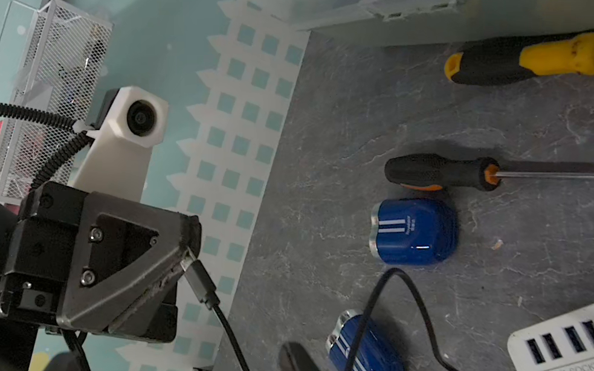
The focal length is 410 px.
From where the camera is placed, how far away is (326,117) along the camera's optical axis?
0.606m

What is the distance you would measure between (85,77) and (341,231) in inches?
14.59

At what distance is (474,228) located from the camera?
0.384 m

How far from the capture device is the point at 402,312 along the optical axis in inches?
16.54

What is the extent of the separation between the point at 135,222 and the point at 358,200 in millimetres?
340

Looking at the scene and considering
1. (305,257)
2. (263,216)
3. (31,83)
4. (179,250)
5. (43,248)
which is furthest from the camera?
(263,216)

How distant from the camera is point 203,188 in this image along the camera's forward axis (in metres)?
0.732

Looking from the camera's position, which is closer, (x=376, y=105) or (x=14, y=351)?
(x=14, y=351)

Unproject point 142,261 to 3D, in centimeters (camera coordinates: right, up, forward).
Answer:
(-7.1, -3.3, 17.8)

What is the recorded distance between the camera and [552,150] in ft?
1.156

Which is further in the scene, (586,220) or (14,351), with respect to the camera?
(586,220)

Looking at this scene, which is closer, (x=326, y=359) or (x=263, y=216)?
(x=326, y=359)

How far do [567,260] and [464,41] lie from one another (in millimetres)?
195

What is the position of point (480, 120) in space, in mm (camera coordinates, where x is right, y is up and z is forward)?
(147, 54, 405)

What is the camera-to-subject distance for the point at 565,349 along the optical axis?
286 mm

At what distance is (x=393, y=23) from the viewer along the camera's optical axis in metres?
0.396

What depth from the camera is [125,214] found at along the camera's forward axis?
201 millimetres

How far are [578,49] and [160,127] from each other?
27.9 cm

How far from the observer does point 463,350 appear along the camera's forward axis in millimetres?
368

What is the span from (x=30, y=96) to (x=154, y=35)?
27.3 centimetres

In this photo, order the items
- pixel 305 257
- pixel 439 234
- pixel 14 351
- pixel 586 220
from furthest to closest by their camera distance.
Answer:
1. pixel 305 257
2. pixel 439 234
3. pixel 586 220
4. pixel 14 351

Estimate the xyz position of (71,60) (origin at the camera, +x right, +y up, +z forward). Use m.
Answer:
(-0.288, 0.151, 0.461)

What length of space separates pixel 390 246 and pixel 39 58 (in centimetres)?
43.8
